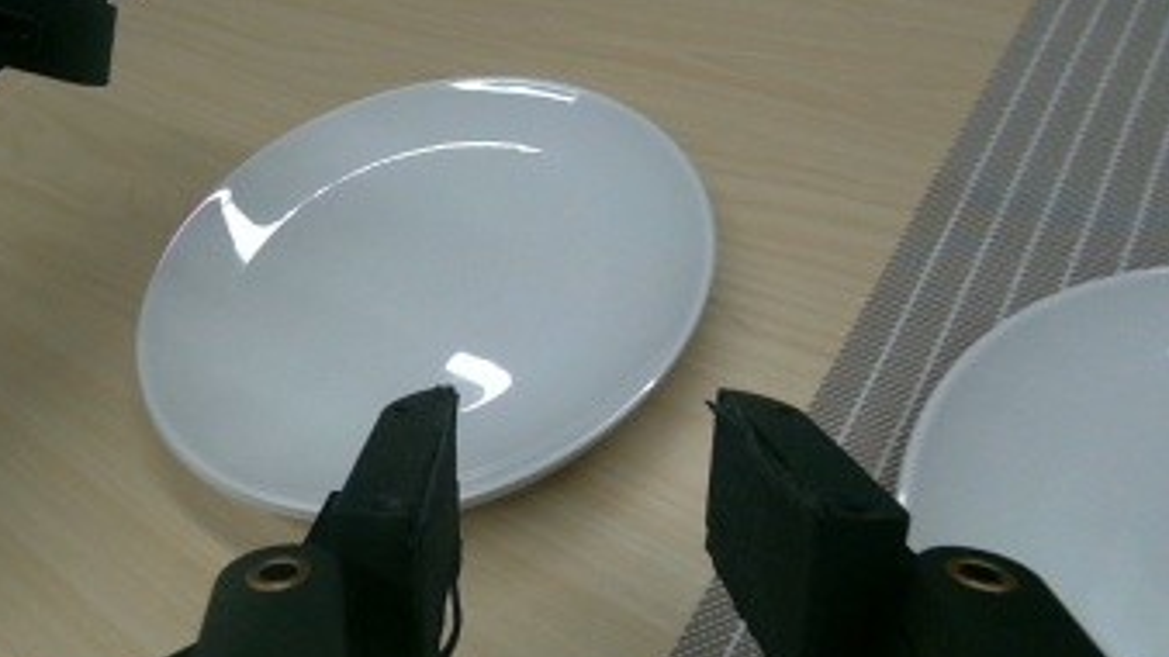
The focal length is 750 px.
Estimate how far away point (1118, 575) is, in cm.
18.6
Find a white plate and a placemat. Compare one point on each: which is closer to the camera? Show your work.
White plate: at (458, 240), depth ≈ 28.9 cm
Placemat: at (1094, 181), depth ≈ 26.1 cm
Comparison: 26.1 < 28.9
Answer: placemat
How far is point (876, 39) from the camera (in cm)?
32.8
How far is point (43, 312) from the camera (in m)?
0.312
